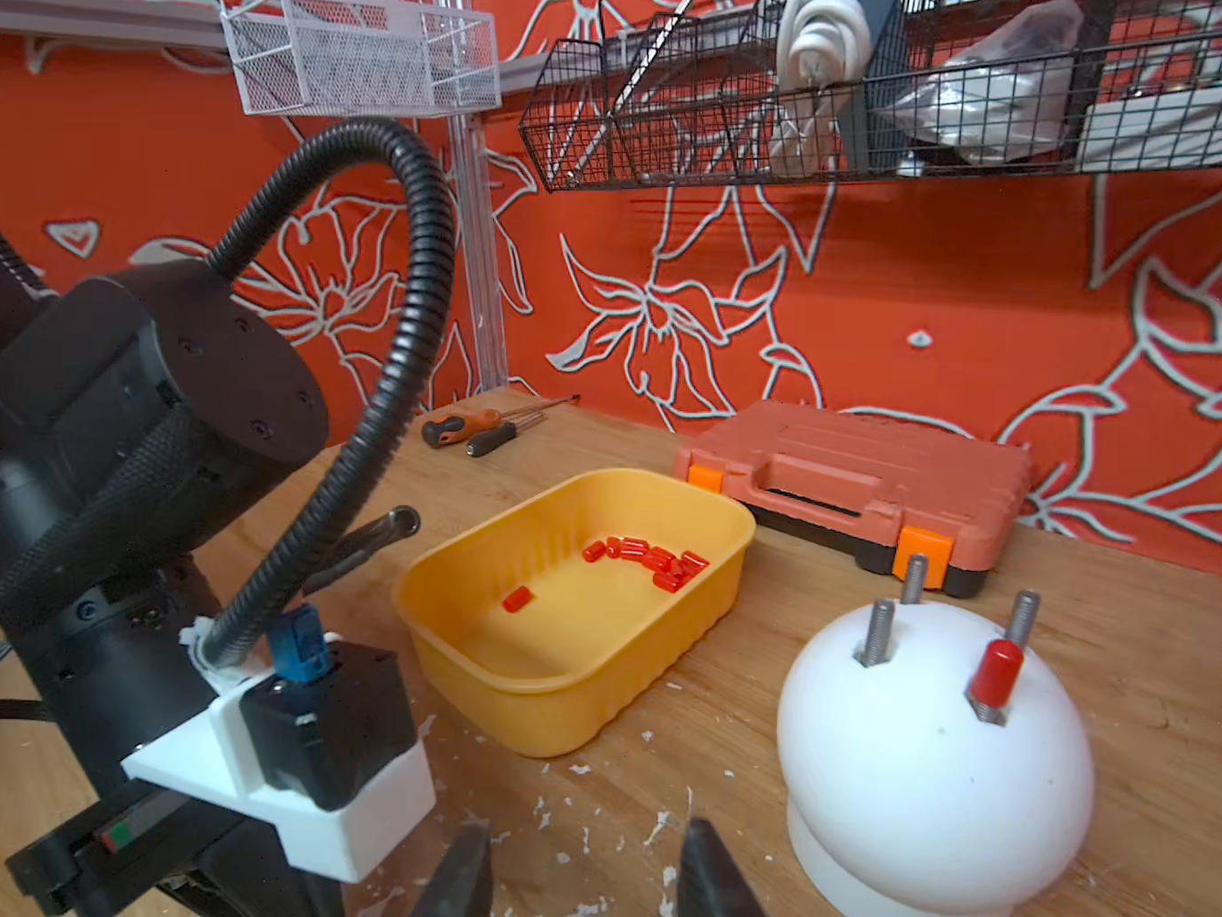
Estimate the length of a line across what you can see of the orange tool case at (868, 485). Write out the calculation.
True size ≈ 26.4 cm
Opposite edges: (702, 434), (1010, 529)
Apparent size = sqrt((1010 - 702)^2 + (529 - 434)^2) = 322 px
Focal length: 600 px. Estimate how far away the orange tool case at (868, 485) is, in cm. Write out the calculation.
Distance = focal length * true size / apparent size = 600 * 26.4 / 322 = 49.2 cm
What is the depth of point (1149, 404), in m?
0.490
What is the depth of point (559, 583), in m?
0.492
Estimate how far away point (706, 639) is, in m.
0.429
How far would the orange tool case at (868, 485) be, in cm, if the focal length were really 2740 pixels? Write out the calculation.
Distance = focal length * true size / apparent size = 2740 * 26.4 / 322 = 224.6 cm
